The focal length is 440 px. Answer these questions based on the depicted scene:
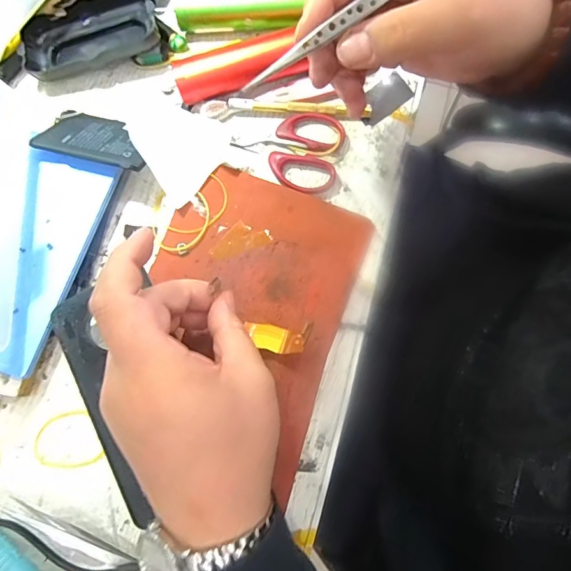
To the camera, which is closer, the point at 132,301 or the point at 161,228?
the point at 132,301

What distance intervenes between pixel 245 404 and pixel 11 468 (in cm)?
21.2

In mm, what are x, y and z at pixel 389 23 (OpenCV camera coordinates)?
(53, -134, 218)

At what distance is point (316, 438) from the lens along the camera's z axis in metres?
0.32

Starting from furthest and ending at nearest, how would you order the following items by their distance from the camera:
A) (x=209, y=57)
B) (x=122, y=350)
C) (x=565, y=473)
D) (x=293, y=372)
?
(x=209, y=57), (x=293, y=372), (x=565, y=473), (x=122, y=350)

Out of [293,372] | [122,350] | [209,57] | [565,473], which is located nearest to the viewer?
[122,350]

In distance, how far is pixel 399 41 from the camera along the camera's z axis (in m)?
0.22

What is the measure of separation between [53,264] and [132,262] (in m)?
0.15

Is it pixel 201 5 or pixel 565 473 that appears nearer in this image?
pixel 565 473

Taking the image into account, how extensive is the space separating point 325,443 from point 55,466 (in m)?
0.19

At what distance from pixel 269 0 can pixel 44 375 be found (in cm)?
33.6

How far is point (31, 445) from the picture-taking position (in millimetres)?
320

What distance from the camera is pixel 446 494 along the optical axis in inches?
11.79

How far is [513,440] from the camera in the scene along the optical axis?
260 millimetres

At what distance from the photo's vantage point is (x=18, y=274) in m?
0.31

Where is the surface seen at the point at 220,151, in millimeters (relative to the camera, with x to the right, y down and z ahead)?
(-52, -108, 350)

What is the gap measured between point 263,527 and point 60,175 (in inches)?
10.82

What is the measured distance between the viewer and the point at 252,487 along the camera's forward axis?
0.21 metres

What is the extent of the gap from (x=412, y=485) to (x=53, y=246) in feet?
1.06

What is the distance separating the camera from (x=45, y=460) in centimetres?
31.7

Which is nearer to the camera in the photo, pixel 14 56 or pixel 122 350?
pixel 122 350

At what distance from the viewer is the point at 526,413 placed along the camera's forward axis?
26.0cm

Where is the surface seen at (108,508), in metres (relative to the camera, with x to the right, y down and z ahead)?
(-0.123, 0.155, 0.312)
